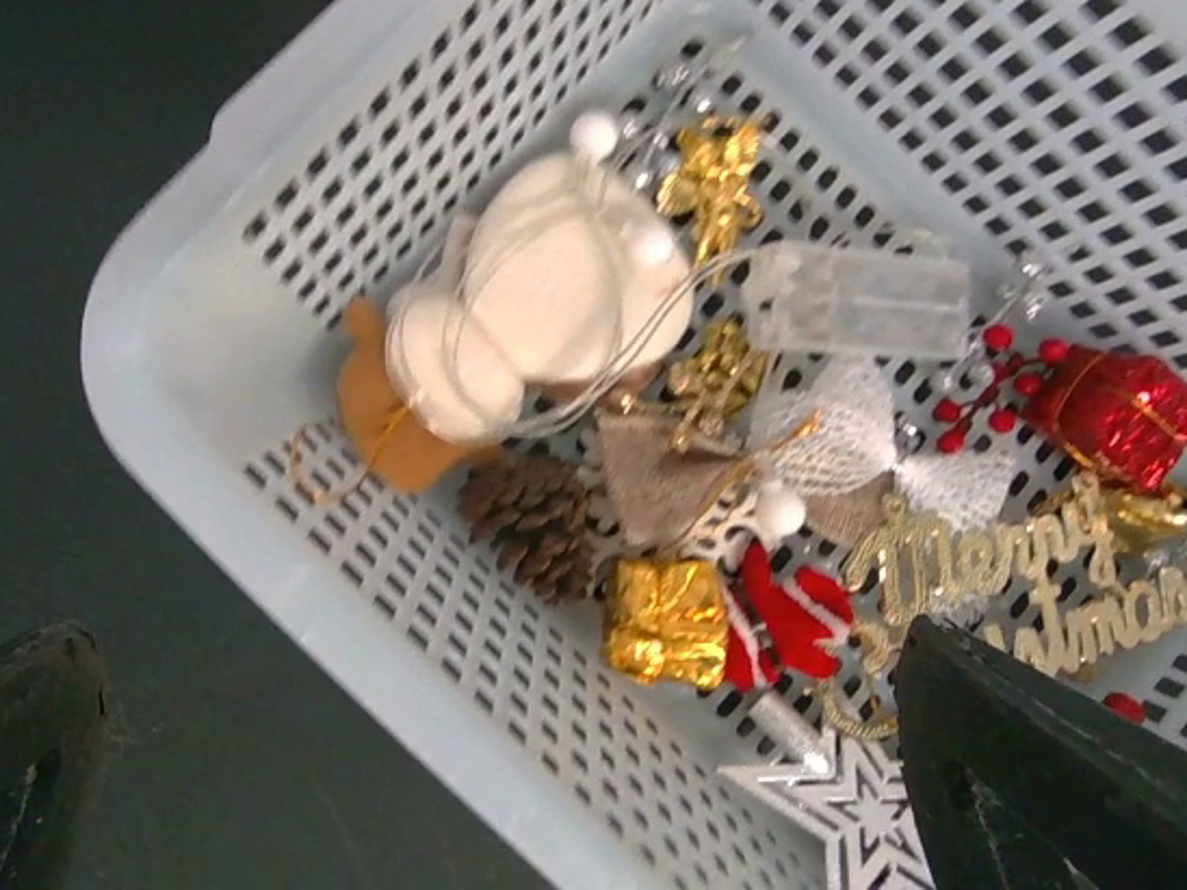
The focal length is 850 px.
Could you tell me the width of the gold gift located at (663, 624)? Answer: 3.6 cm
Estimate how far from the lens the gold gift located at (663, 624) is. Answer: 24.5 cm
What is the distance between the camera and the pinecone located at (536, 525)? Answer: 25.0 cm
What distance separates the red gift located at (1112, 412) from the silver star located at (845, 802)? Answer: 15.1 cm
Could you estimate how far the red gift located at (1112, 412) is from the camera? Answer: 26.9 cm
